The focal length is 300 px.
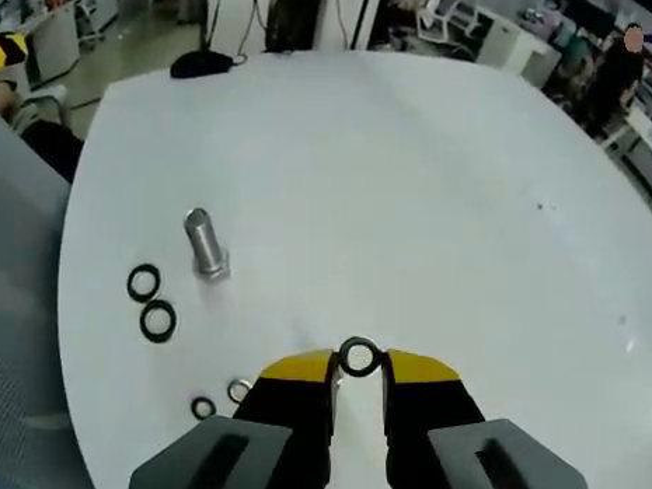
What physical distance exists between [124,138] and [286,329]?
0.328 metres

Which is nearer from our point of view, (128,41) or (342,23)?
(342,23)

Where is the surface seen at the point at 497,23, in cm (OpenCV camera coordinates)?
(196.0, -256.8, 232.0)

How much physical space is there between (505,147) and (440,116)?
12.6 centimetres

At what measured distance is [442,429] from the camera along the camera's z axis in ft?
0.194

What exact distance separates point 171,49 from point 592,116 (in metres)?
5.795

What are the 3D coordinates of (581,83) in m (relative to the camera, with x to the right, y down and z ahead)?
(3.582, -2.224, 2.558)

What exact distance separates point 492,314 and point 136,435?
0.319 m

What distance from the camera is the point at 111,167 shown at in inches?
11.09

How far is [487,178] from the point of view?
0.361 meters

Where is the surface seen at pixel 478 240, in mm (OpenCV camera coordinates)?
(166, -3, 295)

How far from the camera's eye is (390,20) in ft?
6.126

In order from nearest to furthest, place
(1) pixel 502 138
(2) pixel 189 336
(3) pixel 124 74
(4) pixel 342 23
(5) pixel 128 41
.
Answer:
(2) pixel 189 336
(1) pixel 502 138
(4) pixel 342 23
(3) pixel 124 74
(5) pixel 128 41

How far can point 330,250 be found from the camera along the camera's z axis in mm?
263

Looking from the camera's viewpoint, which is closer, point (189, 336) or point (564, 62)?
point (189, 336)

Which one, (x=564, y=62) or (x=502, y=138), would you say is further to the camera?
(x=564, y=62)

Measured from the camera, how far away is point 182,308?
0.213 metres

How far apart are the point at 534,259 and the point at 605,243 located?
0.731ft

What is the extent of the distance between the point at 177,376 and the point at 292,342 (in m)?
0.092

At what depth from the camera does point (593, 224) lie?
1.164ft

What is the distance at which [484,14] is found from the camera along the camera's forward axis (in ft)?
8.187

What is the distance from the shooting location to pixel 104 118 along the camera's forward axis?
33.2 centimetres

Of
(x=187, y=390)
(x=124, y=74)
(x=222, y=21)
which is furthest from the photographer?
(x=124, y=74)
